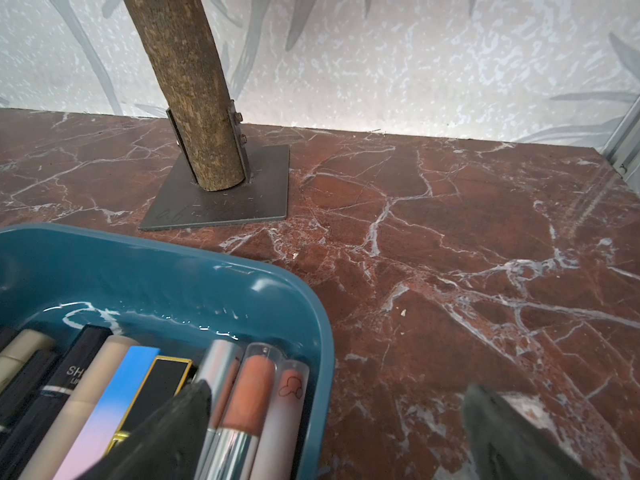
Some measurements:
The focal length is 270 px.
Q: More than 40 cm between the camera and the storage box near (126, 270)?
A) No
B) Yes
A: A
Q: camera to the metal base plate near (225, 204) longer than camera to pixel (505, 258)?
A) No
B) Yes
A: B
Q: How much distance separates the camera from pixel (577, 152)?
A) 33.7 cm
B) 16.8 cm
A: A
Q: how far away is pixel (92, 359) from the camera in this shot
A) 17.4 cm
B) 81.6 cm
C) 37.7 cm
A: A
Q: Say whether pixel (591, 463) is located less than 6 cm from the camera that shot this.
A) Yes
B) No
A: B
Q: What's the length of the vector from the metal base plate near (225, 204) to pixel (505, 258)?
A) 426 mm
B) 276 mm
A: B
